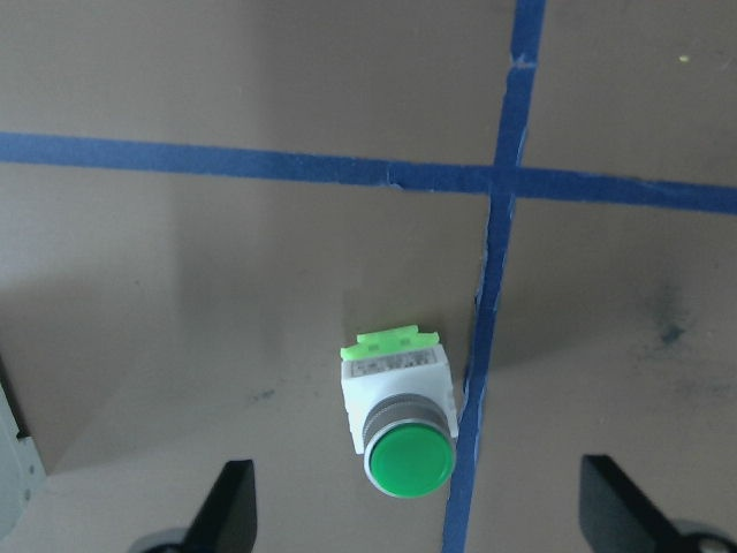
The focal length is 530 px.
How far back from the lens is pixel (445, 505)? About 23.4 cm
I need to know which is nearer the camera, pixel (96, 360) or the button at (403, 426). The button at (403, 426)
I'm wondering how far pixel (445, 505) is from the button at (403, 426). About 10.4 cm
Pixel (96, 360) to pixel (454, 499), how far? About 15.9 cm
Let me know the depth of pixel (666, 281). About 20.9 cm
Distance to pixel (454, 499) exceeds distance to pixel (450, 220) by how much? About 3.8 cm
